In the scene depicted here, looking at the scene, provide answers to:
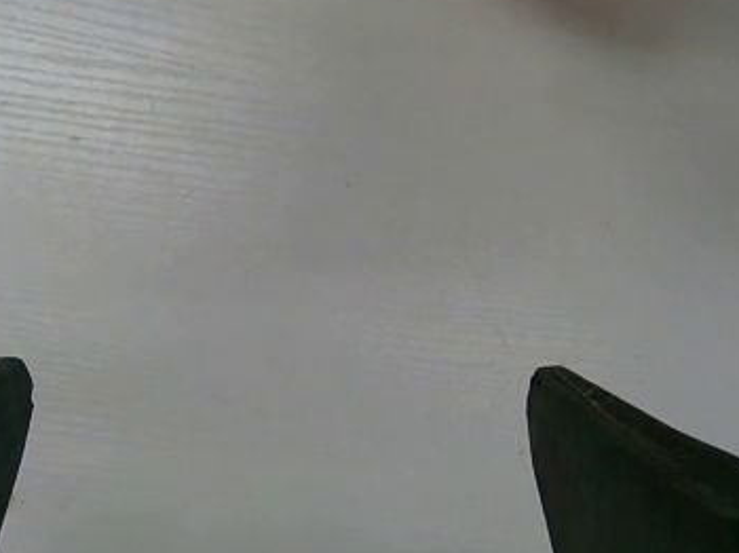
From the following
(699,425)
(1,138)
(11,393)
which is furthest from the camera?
(699,425)

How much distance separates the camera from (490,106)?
33.4cm

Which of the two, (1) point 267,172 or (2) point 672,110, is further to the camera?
(2) point 672,110

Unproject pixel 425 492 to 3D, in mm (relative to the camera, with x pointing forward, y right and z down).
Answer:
(317, 21, 83)

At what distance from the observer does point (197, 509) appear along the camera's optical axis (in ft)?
0.96

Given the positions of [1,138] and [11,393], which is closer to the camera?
[11,393]

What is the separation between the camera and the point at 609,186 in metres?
0.35

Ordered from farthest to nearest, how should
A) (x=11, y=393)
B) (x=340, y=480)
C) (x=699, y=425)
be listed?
(x=699, y=425), (x=340, y=480), (x=11, y=393)

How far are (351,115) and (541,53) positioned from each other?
0.09m

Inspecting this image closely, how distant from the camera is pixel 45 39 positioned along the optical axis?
0.949ft

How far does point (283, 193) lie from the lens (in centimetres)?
30.9

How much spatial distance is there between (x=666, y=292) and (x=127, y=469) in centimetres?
22.6

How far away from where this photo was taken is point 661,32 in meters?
0.36

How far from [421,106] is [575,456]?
0.22m

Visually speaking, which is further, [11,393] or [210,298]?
[210,298]

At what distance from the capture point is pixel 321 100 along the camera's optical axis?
31.6cm

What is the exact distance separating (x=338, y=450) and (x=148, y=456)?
0.07 meters

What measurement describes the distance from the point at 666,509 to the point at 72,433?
0.772 ft

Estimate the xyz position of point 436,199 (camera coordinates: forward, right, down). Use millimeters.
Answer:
(325, 25, -30)

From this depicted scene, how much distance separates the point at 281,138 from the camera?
31.1 cm

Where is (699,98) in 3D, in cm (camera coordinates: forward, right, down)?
(36.0, 13.9, -7.5)

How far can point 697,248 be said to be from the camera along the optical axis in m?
0.36

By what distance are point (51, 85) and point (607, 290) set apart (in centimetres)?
22.9
